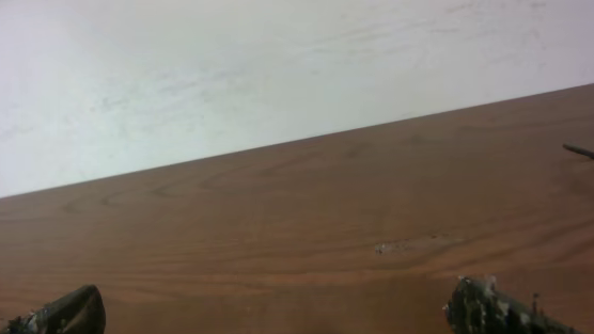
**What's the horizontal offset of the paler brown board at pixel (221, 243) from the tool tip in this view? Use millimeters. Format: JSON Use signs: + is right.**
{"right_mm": -59}

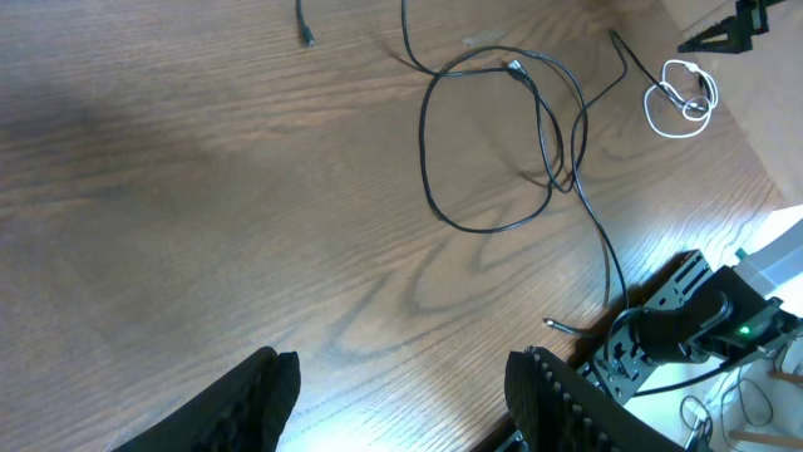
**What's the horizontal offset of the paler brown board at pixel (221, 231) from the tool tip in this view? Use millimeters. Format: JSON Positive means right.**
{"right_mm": -172}

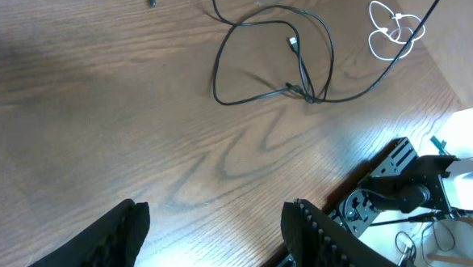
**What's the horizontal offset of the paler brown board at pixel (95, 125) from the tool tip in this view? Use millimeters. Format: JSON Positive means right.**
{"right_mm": -176}

